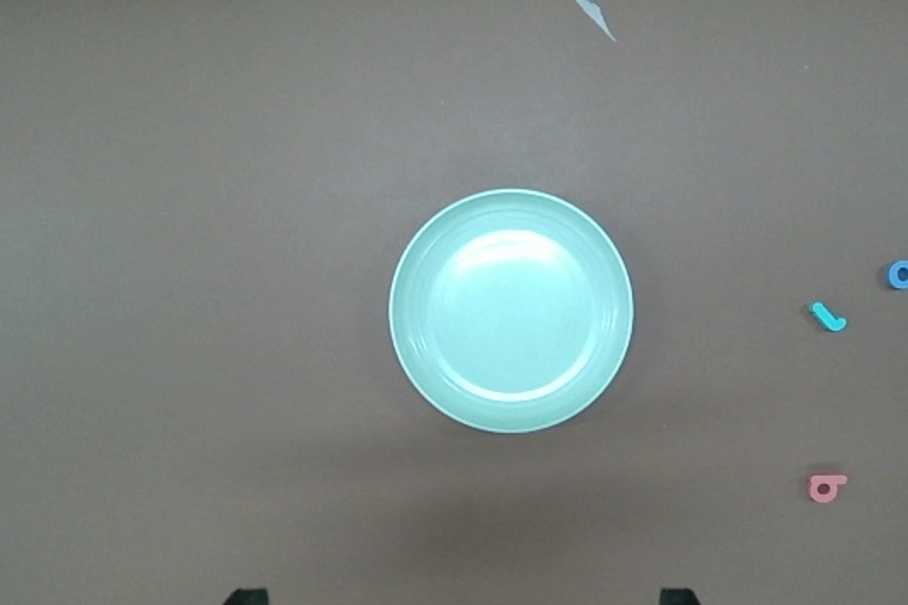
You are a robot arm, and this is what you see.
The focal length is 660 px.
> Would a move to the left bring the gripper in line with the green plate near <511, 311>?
no
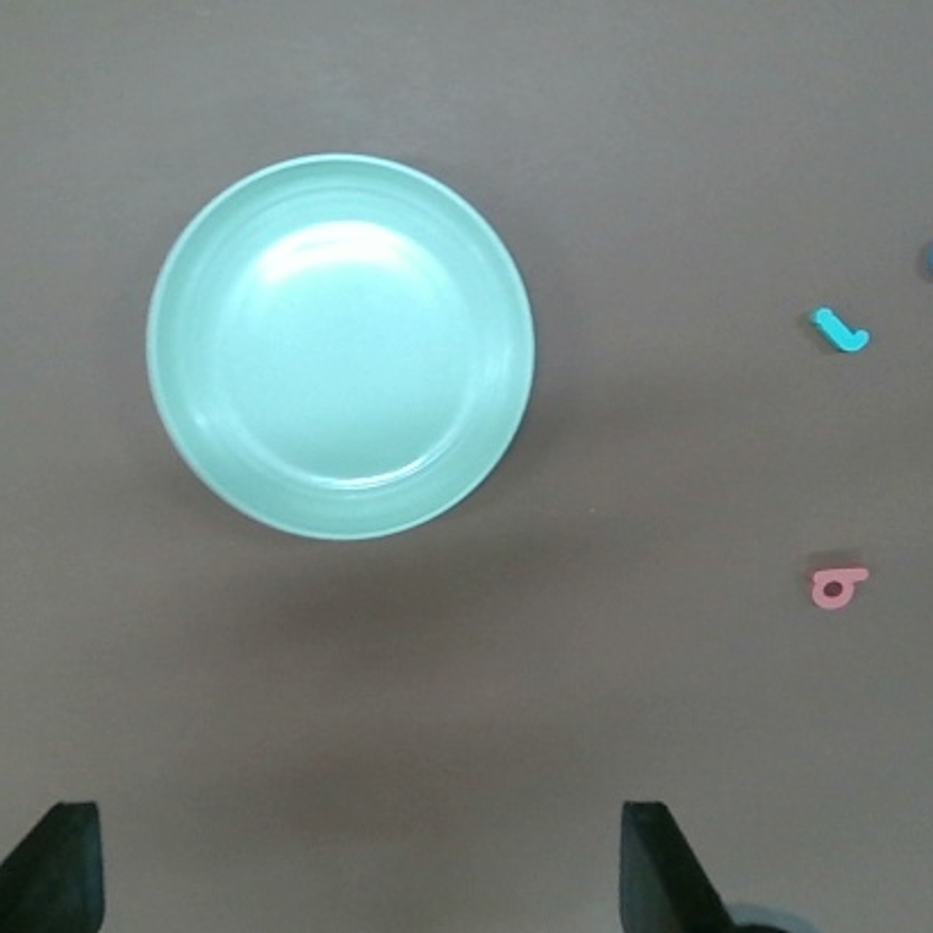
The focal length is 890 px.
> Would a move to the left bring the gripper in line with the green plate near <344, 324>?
yes
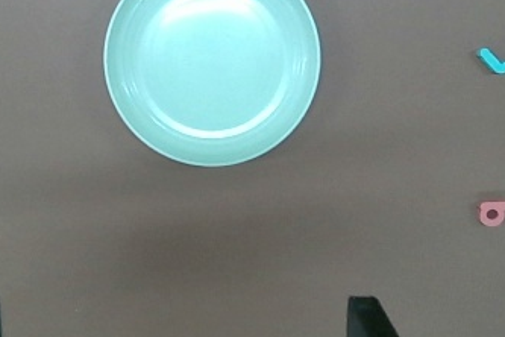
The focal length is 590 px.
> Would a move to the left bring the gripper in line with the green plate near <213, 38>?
no
